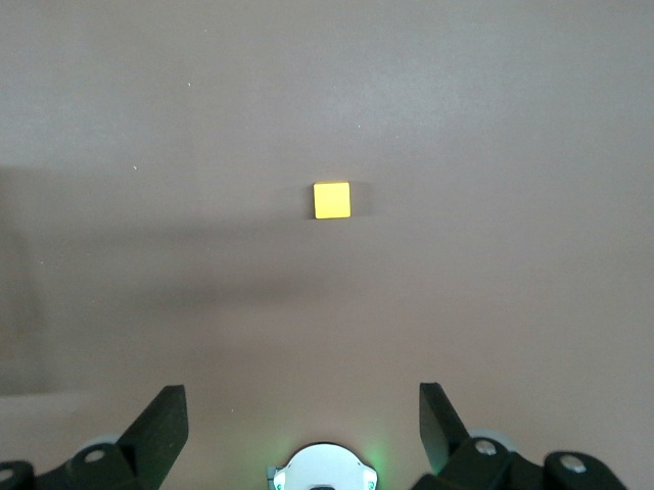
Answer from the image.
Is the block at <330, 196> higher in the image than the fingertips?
yes

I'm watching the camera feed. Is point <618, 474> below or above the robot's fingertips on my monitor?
below

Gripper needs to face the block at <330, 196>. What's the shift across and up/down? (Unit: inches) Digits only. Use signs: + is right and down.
(0.6, -3.3)

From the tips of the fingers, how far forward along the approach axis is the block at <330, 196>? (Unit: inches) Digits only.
16.3

